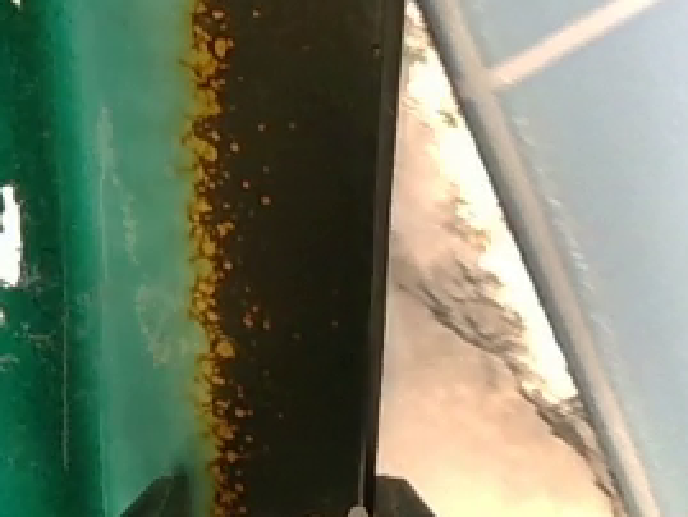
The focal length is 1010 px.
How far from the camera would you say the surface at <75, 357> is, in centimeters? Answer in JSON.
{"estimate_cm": 14.4}

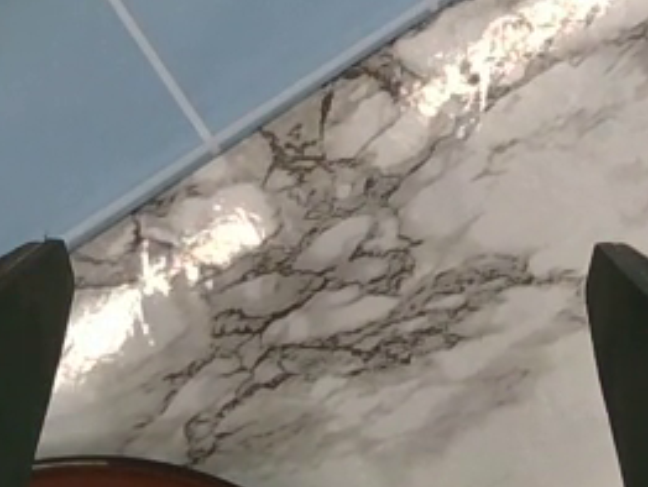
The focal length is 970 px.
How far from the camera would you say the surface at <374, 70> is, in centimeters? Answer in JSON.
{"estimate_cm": 30.7}

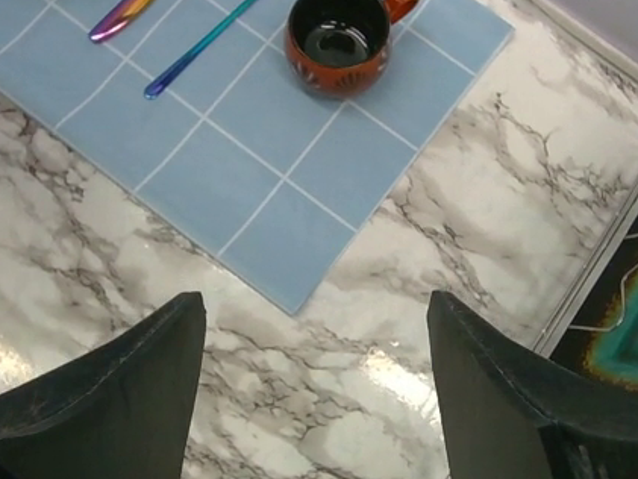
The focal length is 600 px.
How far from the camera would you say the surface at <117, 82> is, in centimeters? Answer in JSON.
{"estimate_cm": 48.3}

